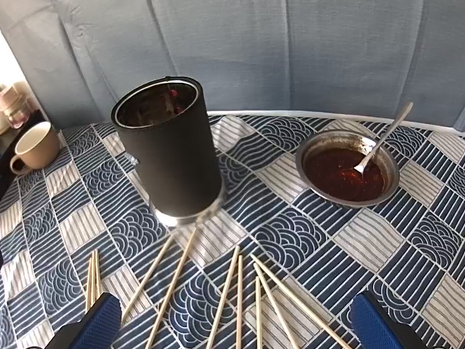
Which way should I slide the crop box to centre the beige mug, left or right?
left

In a per-half count of items, which half's total, right or left, does the beige mug not add to?
right

Imagine wiping the image blank with a sideways stroke beginning at the right border. Does the round dark-rimmed bowl seen at (345,139) vanish ahead of the centre point?
yes

Would the round dark-rimmed bowl seen at (345,139) get closer to the centre if the camera's view shifted right?
yes

